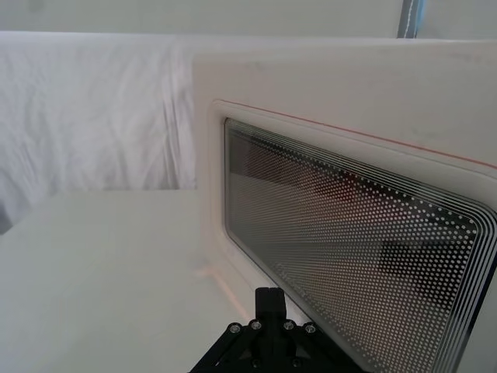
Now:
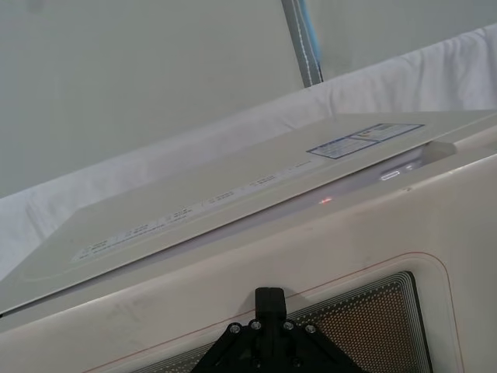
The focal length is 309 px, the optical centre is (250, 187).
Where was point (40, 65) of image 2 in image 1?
out of view
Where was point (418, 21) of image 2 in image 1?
out of view
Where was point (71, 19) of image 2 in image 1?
out of view
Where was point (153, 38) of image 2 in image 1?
out of view
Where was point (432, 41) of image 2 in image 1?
out of view
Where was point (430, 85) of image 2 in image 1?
out of view
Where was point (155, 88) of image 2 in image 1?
out of view
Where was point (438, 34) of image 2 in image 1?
out of view
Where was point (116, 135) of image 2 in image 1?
[228, 28]
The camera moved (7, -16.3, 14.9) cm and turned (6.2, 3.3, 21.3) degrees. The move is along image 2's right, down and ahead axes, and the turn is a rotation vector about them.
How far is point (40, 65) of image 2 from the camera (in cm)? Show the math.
In image 1: out of view, so can't triangulate
Depth by eye ≈ 66.3 cm
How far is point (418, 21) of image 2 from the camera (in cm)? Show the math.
In image 1: out of view, so can't triangulate
Depth by eye ≈ 82.4 cm
